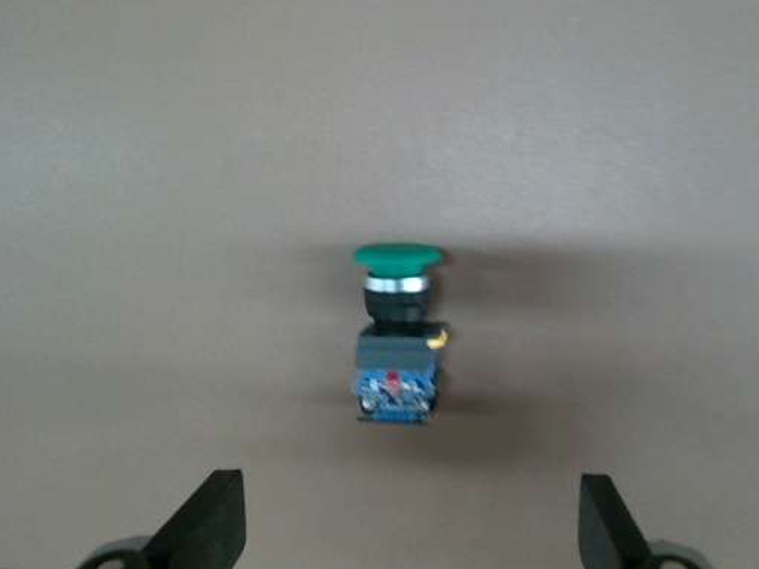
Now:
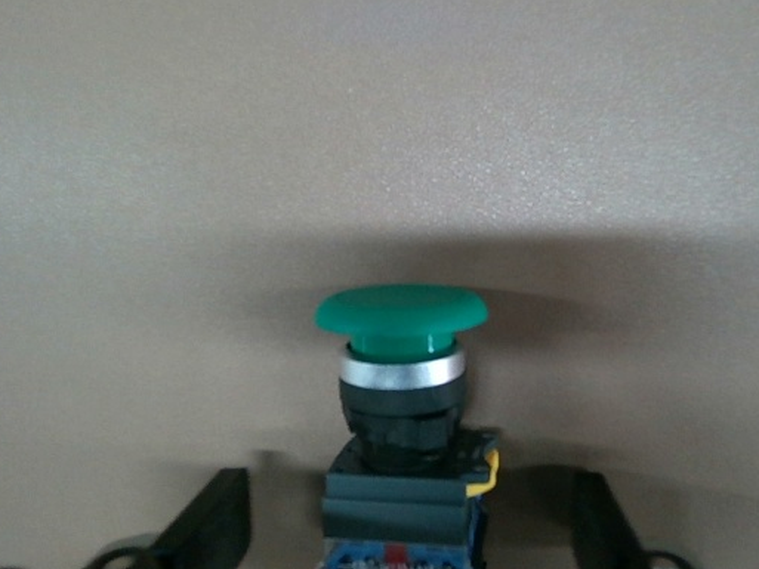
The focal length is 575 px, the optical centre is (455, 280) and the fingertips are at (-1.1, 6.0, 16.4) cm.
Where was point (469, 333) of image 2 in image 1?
[431, 268]
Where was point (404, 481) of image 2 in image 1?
[397, 338]
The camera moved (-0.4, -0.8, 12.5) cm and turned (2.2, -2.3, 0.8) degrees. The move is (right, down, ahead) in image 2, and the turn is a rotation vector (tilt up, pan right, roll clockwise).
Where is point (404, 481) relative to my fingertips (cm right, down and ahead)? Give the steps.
In image 1: (397, 338)
Lens distortion: small
Without the rotation = (397, 338) rotated by (-2.2, 2.3, -0.8) degrees = (421, 361)
Disparity in y = 361 − 481 = -120 px
Pixels from centre = 361 − 280 = 81 px
Depth = (focal length × move down − pixels from centre × move ahead) ÷ disparity = (575 × (-0.8) − 81 × 12.5) ÷ (-120) = (-460 − 1012.5) ÷ (-120) = -1472.5 ÷ (-120) = 12.3 cm
Right of the camera = (x − centre x) × depth ÷ focal length = (404 − 455) × 12.3 ÷ 575 = -1.1 cm
Down from the camera = (y − centre y) × depth ÷ focal length = (481 − 280) × 12.3 ÷ 575 = 4.3 cm
Offset = (right, down, depth) − fingertips = (-1.1, 4.3, 12.3) − (-1.1, 6.0, 16.4) = (0.0, -1.7, -4.1) cm
Between the fingers? no
